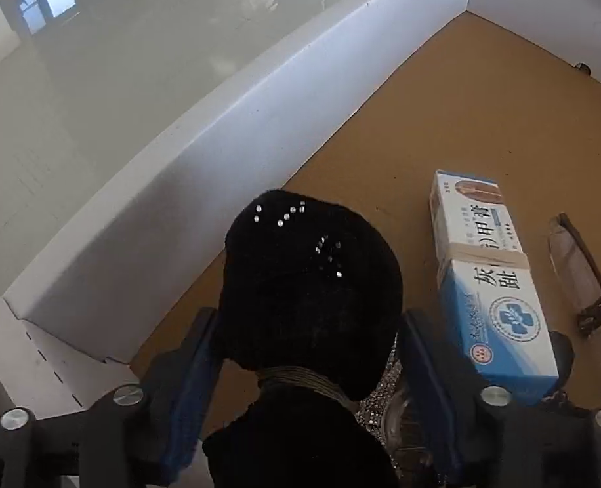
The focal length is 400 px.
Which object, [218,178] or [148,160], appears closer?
[148,160]

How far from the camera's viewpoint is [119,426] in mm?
65

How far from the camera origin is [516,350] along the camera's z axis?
13.1 centimetres

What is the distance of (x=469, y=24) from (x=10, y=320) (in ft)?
1.397

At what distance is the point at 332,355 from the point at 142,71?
142.1 centimetres

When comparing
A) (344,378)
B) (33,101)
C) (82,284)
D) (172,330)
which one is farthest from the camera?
(33,101)

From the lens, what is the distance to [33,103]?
1.183 m

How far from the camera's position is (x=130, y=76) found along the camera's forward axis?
48.44 inches

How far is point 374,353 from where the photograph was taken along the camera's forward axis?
0.098 m

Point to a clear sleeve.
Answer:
(594, 285)

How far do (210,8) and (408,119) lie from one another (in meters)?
1.509

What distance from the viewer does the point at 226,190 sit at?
0.187 m

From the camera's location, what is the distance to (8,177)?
1025 millimetres

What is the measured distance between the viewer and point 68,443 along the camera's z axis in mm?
65

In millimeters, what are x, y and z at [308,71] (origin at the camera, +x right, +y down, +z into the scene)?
(4, -85, 186)

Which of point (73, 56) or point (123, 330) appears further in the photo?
point (73, 56)

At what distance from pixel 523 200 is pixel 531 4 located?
0.222 metres

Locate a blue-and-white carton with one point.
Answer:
(489, 285)

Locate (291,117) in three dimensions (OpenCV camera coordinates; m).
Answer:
(-0.005, -0.065, 0.200)

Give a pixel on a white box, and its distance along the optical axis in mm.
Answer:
(252, 115), 169 mm
